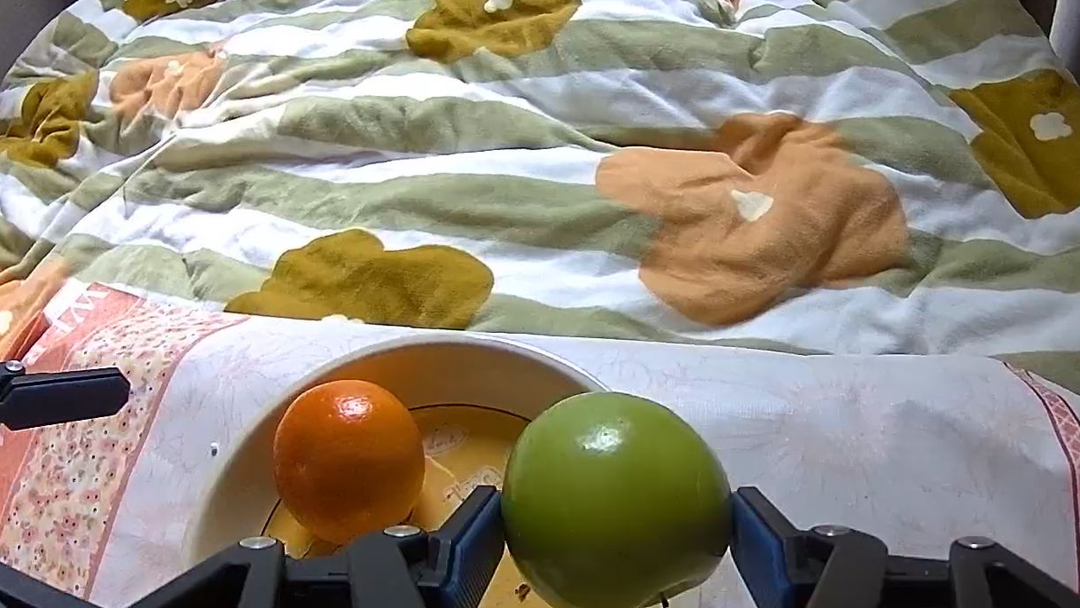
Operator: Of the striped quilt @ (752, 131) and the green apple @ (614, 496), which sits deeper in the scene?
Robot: The farther one is the striped quilt.
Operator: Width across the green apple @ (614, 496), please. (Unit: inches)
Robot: Approximately 2 inches.
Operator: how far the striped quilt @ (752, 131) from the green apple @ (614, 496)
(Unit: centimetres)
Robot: Approximately 58 centimetres.
